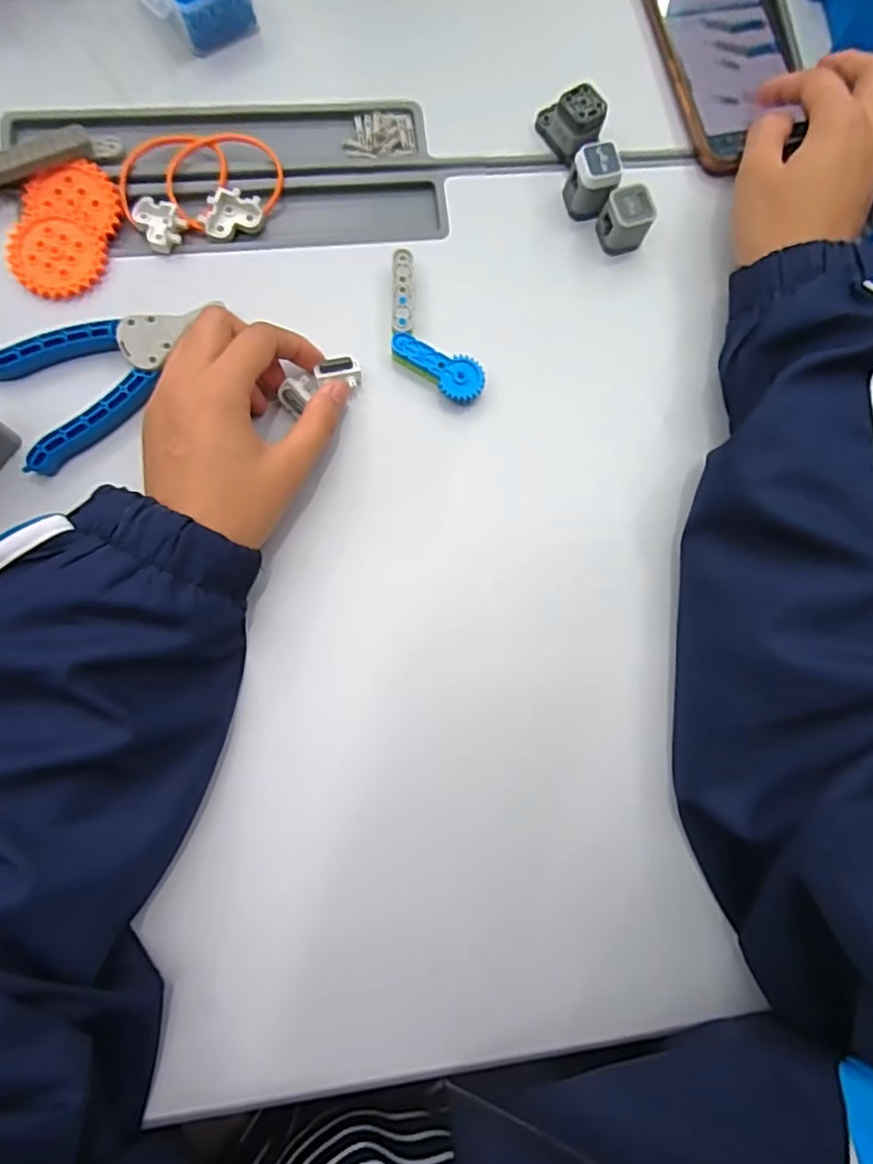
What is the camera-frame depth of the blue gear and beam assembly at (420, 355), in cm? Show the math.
Edge pixels: (392, 255), (480, 397)
True span parallel to the image plane ≈ 9.4 cm
Span in pixels = √((480 − 392)² + (397 − 255)²) = 167 px
Focal length ≈ 600 px
Distance from the camera = focal length × true span / span in pixels = 600 × 9.4 / 167 = 33.8 cm
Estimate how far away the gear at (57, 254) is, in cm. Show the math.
Edge pixels: (5, 259), (108, 259)
True span parallel to the image plane ≈ 5.7 cm
Span in pixels = 108 − 5 = 103 px
Distance from the camera = focal length × true span / span in pixels = 600 × 5.7 / 103 = 33.2 cm
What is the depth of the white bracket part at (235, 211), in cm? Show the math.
Edge pixels: (198, 219), (264, 219)
True span parallel to the image plane ≈ 3.8 cm
Span in pixels = 264 − 198 = 66 px
Distance from the camera = focal length × true span / span in pixels = 600 × 3.8 / 66 = 34.5 cm
